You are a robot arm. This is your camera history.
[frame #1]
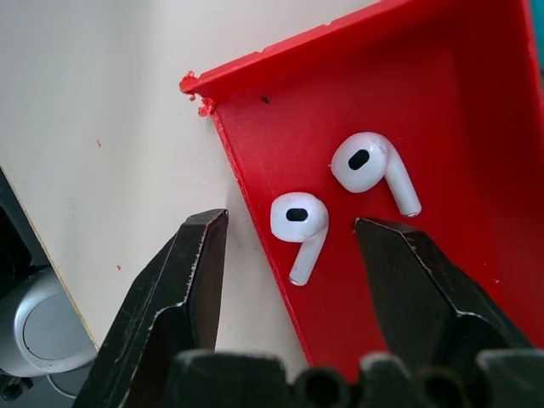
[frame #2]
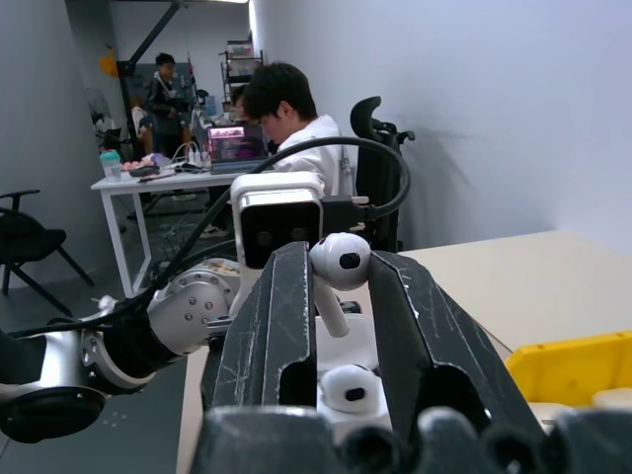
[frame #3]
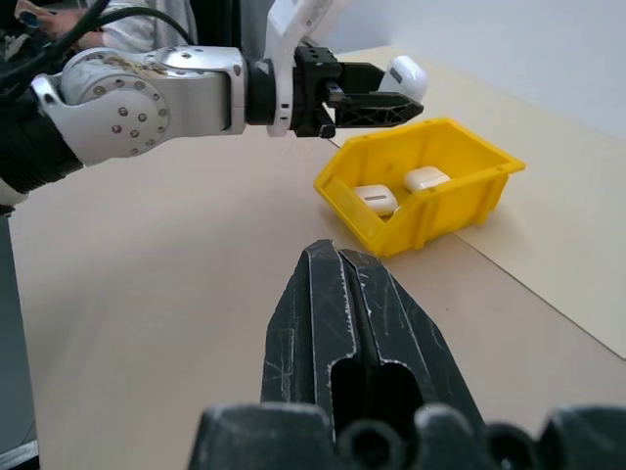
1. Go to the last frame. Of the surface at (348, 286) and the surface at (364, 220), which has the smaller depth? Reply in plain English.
Between the surface at (348, 286) and the surface at (364, 220), the one that comes first in depth is the surface at (348, 286).
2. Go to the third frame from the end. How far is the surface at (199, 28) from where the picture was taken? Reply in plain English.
Seen from the camera, the surface at (199, 28) lies at a depth of 102 mm.
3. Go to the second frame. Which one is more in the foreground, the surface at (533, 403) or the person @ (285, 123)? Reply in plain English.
Comparing the surface at (533, 403) and the person @ (285, 123), the smaller distance from the camera belongs to the surface at (533, 403).
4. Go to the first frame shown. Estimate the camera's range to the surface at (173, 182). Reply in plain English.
Relative to the camera, the surface at (173, 182) sits at a depth of 112 mm.
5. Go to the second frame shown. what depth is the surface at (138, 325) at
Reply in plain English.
From the lens, the surface at (138, 325) is about 278 mm away.
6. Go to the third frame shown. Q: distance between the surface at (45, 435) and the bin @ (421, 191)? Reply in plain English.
Measured point to point, the surface at (45, 435) and the bin @ (421, 191) are 322 mm apart.
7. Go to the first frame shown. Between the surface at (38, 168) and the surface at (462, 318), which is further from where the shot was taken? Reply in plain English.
Comparing the surface at (462, 318) with the surface at (38, 168), the object at greater depth is the surface at (38, 168).
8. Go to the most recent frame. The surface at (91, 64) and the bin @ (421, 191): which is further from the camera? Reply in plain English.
From the camera's viewpoint, the farther of the surface at (91, 64) and the bin @ (421, 191) is the bin @ (421, 191).
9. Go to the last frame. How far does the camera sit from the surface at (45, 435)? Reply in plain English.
From where the picture was taken, the surface at (45, 435) is about 241 mm away.
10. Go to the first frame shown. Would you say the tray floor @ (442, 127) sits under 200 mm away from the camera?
Yes
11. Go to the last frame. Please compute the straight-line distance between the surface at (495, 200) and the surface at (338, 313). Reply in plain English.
The actual distance between the surface at (495, 200) and the surface at (338, 313) is close to 388 mm.
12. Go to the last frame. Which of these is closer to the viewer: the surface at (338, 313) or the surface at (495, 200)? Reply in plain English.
Comparing the surface at (338, 313) with the surface at (495, 200), the nearer to the camera is the surface at (338, 313).
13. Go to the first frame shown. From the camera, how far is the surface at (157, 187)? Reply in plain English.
Measured from the camera, the surface at (157, 187) is 113 mm away.
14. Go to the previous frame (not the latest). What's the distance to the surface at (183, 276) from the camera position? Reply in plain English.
The surface at (183, 276) is at a depth of 267 mm.
